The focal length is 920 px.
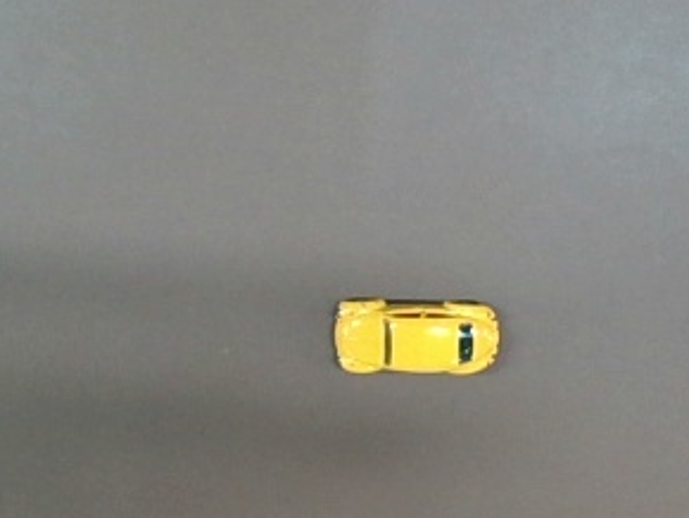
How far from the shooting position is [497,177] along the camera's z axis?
595 millimetres

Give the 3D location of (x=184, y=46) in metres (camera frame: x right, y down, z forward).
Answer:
(-0.099, -0.134, 0.618)

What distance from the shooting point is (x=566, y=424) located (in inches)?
23.71

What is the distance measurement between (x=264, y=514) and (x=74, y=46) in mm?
335

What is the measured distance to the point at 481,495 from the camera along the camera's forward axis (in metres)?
0.621

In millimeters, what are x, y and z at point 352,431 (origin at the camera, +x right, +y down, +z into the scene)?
(7, 119, 634)

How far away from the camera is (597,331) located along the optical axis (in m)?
0.590

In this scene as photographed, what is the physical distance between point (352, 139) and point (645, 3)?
20.2 cm

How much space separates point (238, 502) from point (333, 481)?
69 mm

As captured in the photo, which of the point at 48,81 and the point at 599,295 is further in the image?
the point at 48,81

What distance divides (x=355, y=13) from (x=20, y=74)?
0.221 meters

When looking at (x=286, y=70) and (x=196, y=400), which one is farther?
(x=196, y=400)

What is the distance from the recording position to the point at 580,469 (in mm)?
603

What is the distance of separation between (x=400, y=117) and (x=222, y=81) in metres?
0.116

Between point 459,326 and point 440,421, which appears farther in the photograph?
point 440,421

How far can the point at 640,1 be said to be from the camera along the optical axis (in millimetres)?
562

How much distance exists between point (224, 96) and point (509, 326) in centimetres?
23.7

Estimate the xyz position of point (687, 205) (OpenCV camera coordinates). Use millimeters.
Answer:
(220, -35, 570)

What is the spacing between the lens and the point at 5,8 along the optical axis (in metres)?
0.635

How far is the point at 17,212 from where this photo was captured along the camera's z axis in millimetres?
651

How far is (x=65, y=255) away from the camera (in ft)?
2.129
